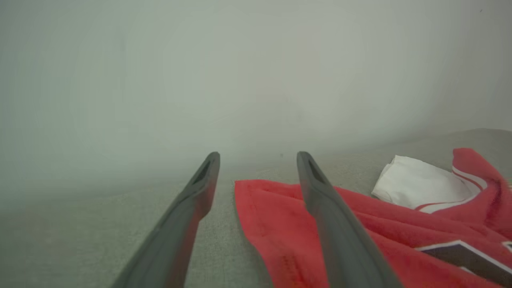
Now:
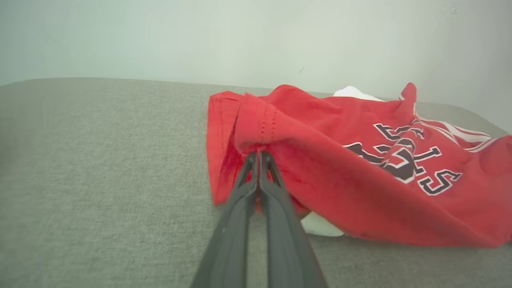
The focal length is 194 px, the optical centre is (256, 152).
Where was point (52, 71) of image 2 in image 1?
out of view
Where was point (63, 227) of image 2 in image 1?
out of view
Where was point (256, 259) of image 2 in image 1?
out of view
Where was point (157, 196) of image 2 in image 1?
out of view
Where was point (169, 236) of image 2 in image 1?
out of view
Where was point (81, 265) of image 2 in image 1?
out of view
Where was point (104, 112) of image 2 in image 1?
out of view
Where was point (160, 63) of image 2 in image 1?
[90, 142]
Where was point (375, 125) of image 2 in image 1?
out of view
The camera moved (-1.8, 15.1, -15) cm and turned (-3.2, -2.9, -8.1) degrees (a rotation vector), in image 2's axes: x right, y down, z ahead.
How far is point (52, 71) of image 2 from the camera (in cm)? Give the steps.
Match in image 1: out of view, so can't triangulate
Estimated depth ≈ 44.7 cm
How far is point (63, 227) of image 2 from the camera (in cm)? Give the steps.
Match in image 1: out of view, so can't triangulate
Estimated depth ≈ 13.1 cm
